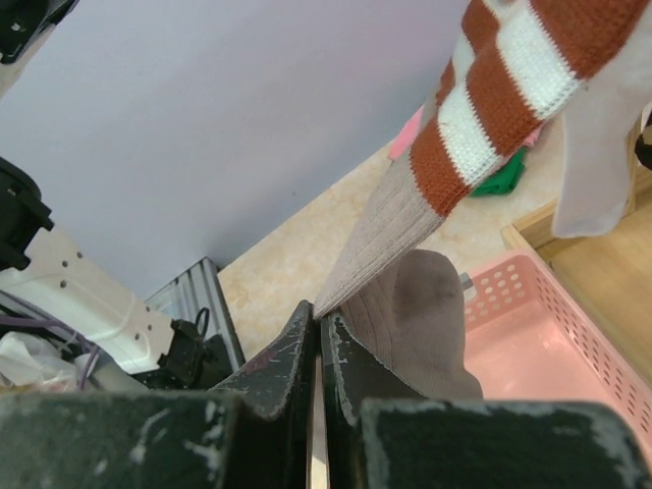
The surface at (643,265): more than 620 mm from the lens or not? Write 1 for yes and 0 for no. 0
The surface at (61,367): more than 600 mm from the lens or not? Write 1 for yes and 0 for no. 1
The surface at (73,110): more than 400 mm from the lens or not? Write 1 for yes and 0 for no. 1
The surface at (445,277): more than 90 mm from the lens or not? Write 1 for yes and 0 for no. 1
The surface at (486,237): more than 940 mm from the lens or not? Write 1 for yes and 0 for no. 0
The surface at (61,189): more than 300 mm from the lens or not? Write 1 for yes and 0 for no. 1
